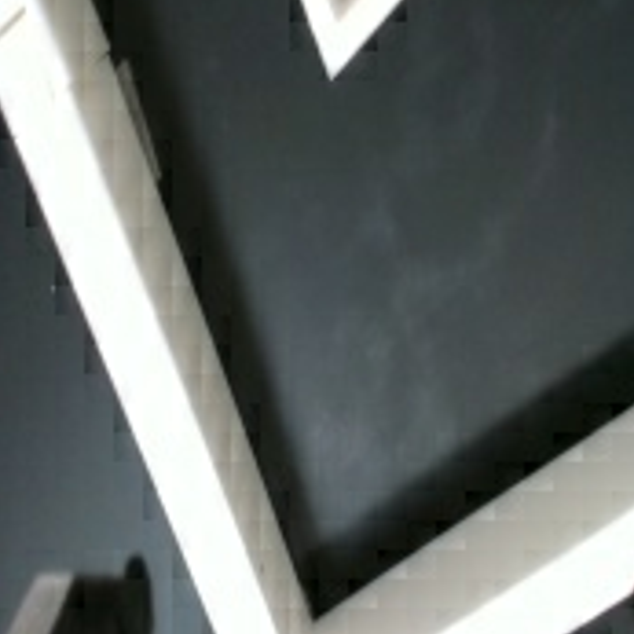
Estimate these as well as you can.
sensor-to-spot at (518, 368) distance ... 21.5cm
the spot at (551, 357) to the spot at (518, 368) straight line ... 1.2cm
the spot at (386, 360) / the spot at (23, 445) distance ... 14.1cm
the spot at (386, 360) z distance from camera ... 21.7cm
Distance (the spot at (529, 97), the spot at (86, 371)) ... 17.0cm
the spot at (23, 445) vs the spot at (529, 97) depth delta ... 4.1cm
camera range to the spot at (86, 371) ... 22.4cm
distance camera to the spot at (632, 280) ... 20.4cm
